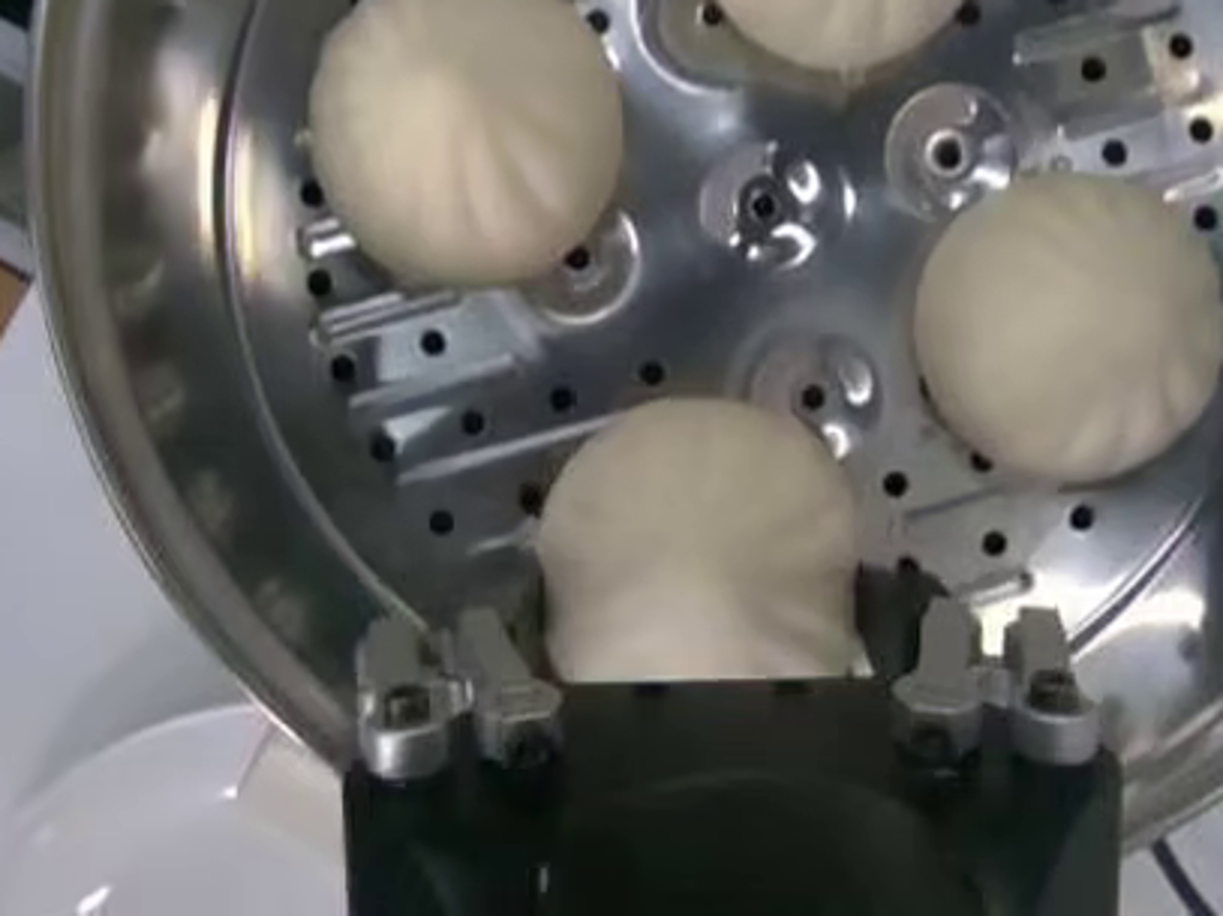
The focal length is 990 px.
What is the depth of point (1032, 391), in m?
0.224
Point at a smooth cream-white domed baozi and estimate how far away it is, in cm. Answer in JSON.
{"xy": [467, 103], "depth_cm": 21.4}
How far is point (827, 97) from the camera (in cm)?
25.8
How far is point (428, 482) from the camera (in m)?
0.263
